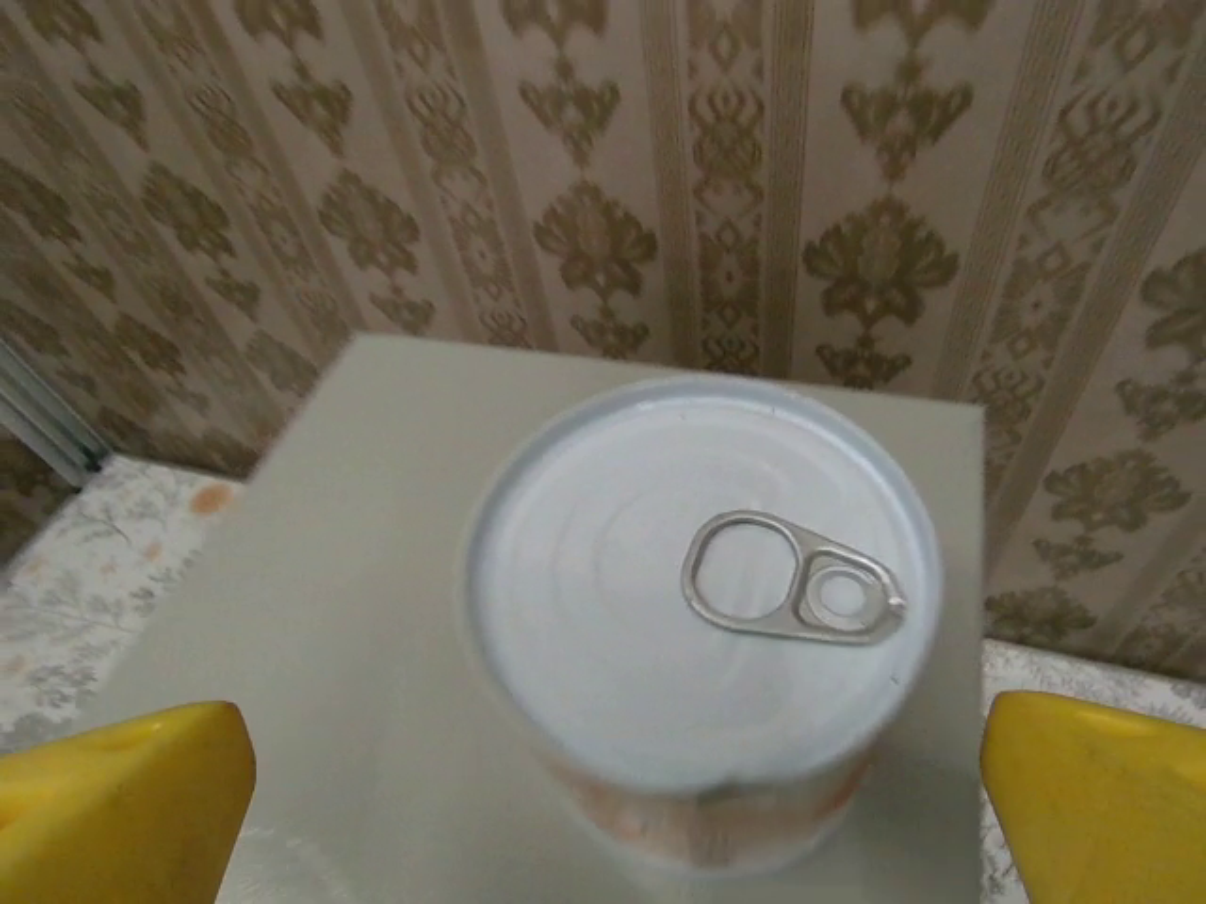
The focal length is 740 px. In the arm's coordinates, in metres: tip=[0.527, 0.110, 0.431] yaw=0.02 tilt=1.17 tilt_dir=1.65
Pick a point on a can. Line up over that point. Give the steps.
Can: pixel (705, 697)
Going straight down, the gripper lands at: (626, 756)
Error right in the picture: about 0.012 m
Error up in the picture: about 0.008 m
Picture right, in the arm's axes = (cos(yaw), sin(yaw)) = (cos(0.02), sin(0.02)) = (1.000, 0.020)
Picture up, in the arm's axes = (-sin(yaw), cos(yaw)) = (-0.020, 1.000)
Move = error right * picture right + error up * picture up = 0.012 * (1.000, 0.020) + 0.008 * (-0.020, 1.000) = (0.012, 0.008) m
Goal = tip + move = (0.527, 0.110) + (0.012, 0.008) = (0.539, 0.118) m
Distance to move = sqrt(0.012^2 + 0.008^2) = 0.014 m
Already lined up (within 0.02 m)? 0.014 < 0.02, so yes
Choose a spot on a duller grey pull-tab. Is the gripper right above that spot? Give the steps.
Duller grey pull-tab: pixel (805, 616)
Going straight down, the gripper lands at: (626, 756)
Error right in the picture: about 0.027 m
Error up in the picture: about 0.018 m
Picture right, in the arm's axes = (cos(yaw), sin(yaw)) = (cos(0.02), sin(0.02)) = (1.000, 0.020)
Picture up, in the arm's axes = (-sin(yaw), cos(yaw)) = (-0.020, 1.000)
Move = error right * picture right + error up * picture up = 0.027 * (1.000, 0.020) + 0.018 * (-0.020, 1.000) = (0.027, 0.019) m
Goal = tip + move = (0.527, 0.110) + (0.027, 0.019) = (0.554, 0.129) m
Distance to move = sqrt(0.027^2 + 0.019^2) = 0.033 m
Lined up (within 0.02 m)? 0.033 >= 0.02, so no
